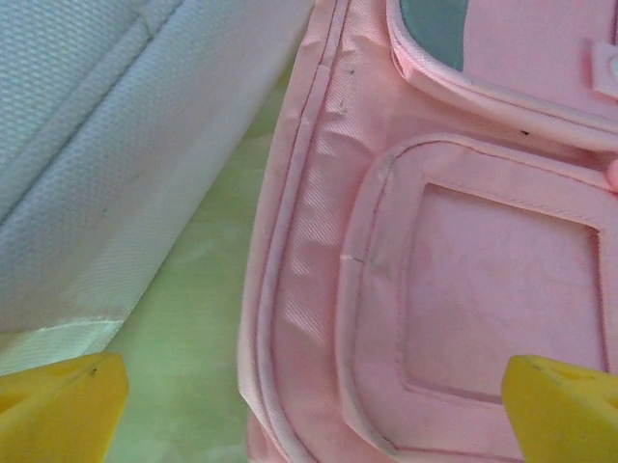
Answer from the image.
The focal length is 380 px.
Question: Less than 6.6 centimetres between the lens and the point at column 240, row 242?
Answer: No.

Question: Checking: how far is the point at column 51, row 407 from my camera right now? (Unit: cm) Tell me briefly.
Answer: Its depth is about 6.9 centimetres.

Question: Depth reading at the point at column 163, row 384? (Unit: cm) Tell me briefly.
Answer: 14.9 centimetres, roughly.

